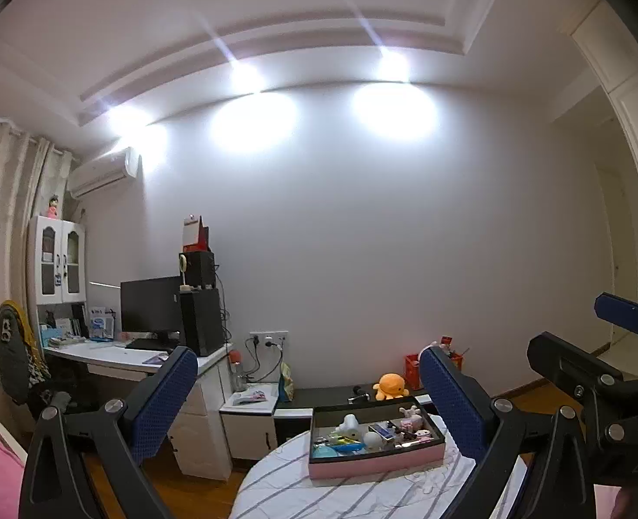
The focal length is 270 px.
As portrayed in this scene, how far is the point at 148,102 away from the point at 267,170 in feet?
3.850

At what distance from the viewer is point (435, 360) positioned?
91 mm

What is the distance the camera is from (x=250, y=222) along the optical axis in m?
1.654

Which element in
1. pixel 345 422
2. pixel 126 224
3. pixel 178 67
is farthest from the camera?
pixel 126 224

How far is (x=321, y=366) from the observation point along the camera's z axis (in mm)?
1565

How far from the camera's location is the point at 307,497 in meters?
0.333

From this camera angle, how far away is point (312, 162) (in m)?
1.678

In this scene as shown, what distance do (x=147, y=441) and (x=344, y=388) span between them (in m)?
1.628

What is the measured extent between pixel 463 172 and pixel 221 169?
1.710 m

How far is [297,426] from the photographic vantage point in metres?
1.189

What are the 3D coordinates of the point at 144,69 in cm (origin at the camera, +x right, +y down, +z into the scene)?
(-118.8, -135.3, 120.3)

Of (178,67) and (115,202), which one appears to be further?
(115,202)

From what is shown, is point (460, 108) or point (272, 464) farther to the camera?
point (460, 108)

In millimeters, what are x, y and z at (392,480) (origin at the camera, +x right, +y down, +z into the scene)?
(145, 409, 360)

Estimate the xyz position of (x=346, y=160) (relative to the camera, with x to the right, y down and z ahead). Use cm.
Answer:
(18.2, -64.9, 167.4)

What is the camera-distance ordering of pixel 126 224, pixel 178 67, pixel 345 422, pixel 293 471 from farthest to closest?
pixel 126 224, pixel 178 67, pixel 345 422, pixel 293 471

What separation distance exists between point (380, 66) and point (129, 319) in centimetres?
252.6

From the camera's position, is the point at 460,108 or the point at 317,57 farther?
the point at 460,108

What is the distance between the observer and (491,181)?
1.644 metres

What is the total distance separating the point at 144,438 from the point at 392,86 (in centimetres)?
227.0

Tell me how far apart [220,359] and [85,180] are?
1944 millimetres

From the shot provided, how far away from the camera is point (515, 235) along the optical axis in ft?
5.273

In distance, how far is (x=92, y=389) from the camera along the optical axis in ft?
4.010
